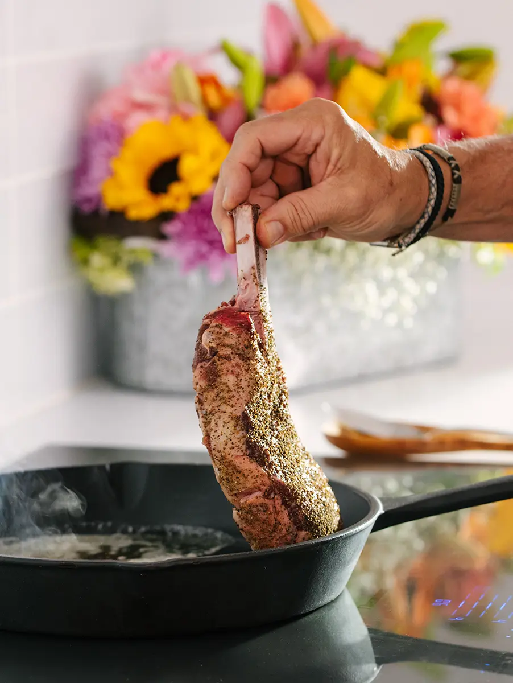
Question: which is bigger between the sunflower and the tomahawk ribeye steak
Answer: tomahawk ribeye steak

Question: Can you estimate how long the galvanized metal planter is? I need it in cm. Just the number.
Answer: 37

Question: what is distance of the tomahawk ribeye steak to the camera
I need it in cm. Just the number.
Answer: 99

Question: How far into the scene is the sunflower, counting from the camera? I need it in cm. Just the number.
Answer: 162

